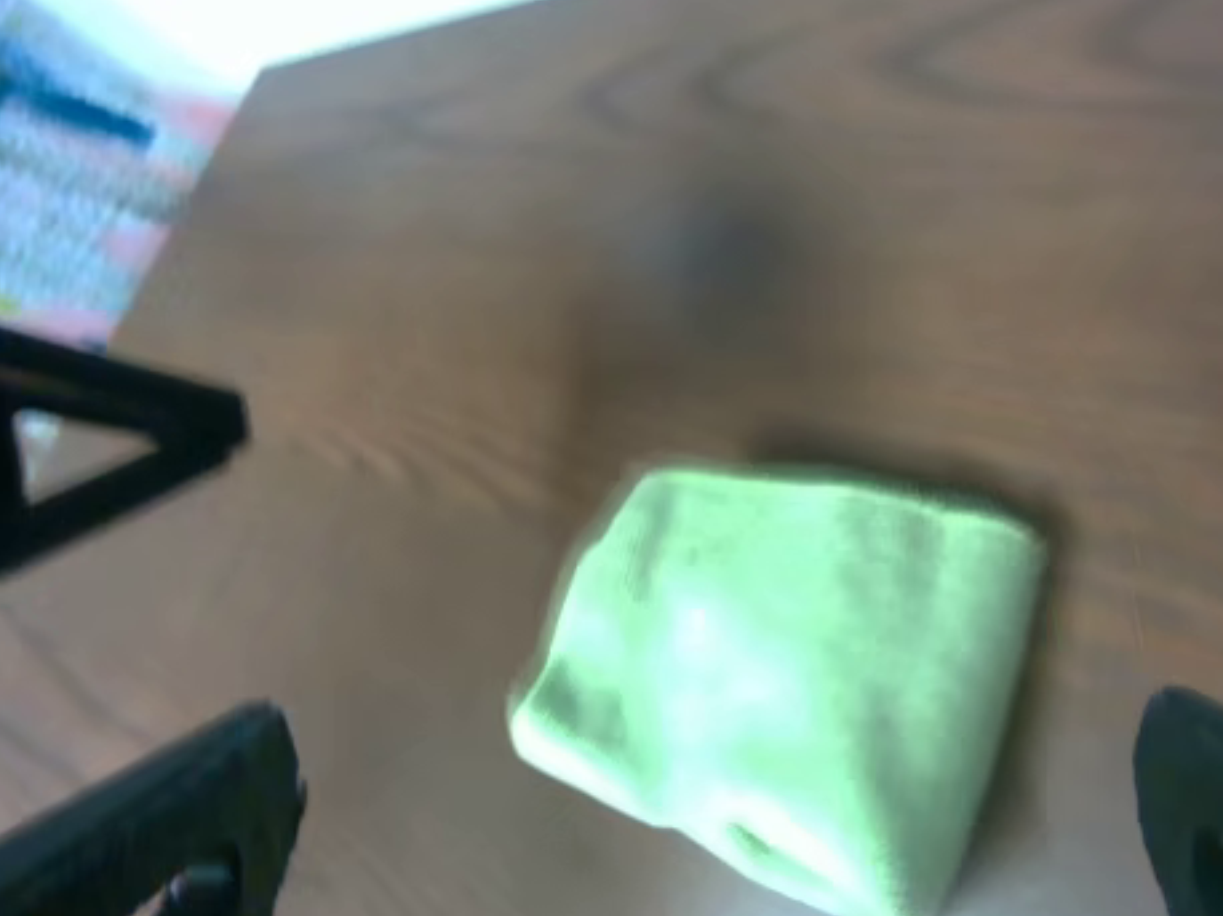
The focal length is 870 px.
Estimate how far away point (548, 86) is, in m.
0.532
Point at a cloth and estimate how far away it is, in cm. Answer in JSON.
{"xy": [767, 698], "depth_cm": 23.8}
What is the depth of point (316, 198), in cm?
64.7
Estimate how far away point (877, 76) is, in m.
0.387
